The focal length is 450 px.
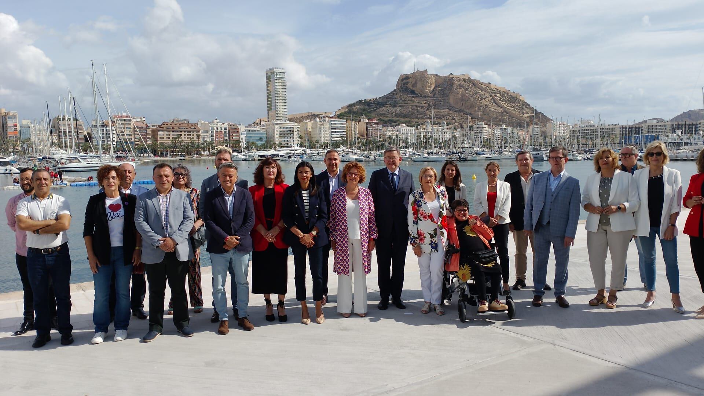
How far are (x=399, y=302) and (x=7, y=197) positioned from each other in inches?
1529

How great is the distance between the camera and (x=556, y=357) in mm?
3943

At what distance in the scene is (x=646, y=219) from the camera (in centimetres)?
510

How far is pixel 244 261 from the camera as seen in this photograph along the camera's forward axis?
4891 mm

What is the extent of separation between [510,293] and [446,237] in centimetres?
151

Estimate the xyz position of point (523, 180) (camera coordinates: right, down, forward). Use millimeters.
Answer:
(2329, -232, 6137)

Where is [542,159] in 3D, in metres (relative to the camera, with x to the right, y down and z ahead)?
(32.66, -6.56, 77.12)

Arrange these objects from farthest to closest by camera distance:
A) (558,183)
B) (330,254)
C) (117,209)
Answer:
(330,254) → (558,183) → (117,209)

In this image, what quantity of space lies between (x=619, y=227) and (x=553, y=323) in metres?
1.39

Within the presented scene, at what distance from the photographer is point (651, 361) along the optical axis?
379 centimetres

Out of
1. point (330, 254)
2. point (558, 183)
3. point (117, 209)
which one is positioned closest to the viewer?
point (117, 209)

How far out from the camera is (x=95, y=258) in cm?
448

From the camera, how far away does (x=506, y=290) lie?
5.77 meters

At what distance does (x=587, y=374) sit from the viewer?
11.8 ft

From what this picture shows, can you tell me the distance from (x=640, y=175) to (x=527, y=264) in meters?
2.63

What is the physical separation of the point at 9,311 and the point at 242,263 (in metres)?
3.11

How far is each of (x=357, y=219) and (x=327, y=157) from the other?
1097 millimetres

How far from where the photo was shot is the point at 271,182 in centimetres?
515

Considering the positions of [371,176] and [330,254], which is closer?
[371,176]

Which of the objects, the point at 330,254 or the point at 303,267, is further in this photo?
the point at 330,254

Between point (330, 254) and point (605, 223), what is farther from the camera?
point (330, 254)

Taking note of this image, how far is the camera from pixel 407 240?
5.64 metres

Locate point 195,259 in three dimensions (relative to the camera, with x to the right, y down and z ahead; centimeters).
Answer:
(-192, 75, 553)
